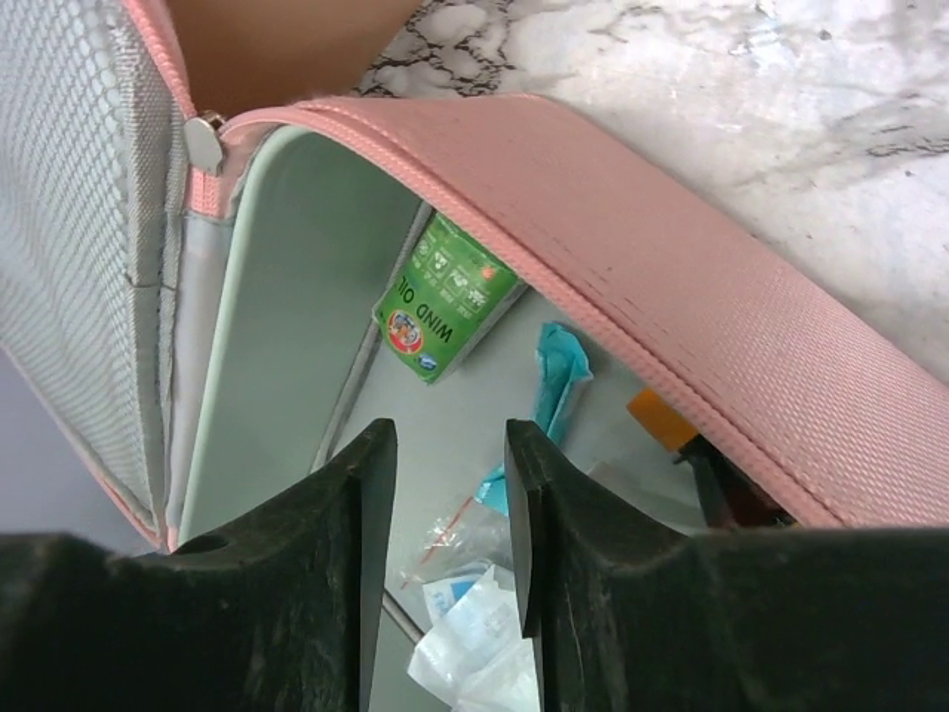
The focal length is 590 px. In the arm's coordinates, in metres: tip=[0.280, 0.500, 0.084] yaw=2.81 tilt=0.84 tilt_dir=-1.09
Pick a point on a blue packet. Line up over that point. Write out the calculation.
Blue packet: at (561, 356)
Where the gripper would land: (544, 378)
Gap right in the image ≈ 0.004 m
Gap up in the image ≈ 0.008 m
Image right, in the arm's axes = (cos(yaw), sin(yaw)) = (cos(2.81), sin(2.81)) = (-0.946, 0.326)
Image up, in the arm's axes = (-sin(yaw), cos(yaw)) = (-0.326, -0.946)
Move = gap right × image right + gap up × image up = 0.004 × (-0.946, 0.326) + 0.008 × (-0.326, -0.946) = (-0.006, -0.006) m
Goal = tip + move = (0.280, 0.500) + (-0.006, -0.006) = (0.274, 0.494) m
Length of the move = √((-0.006)² + (-0.006)²) = 0.008 m
Lined up already (within 0.02 m)? 0.008 < 0.02, so yes
